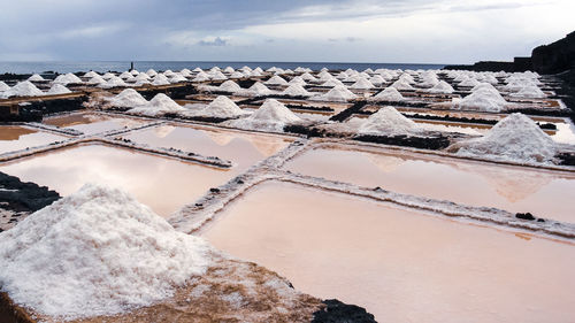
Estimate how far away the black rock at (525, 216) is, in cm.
512.5
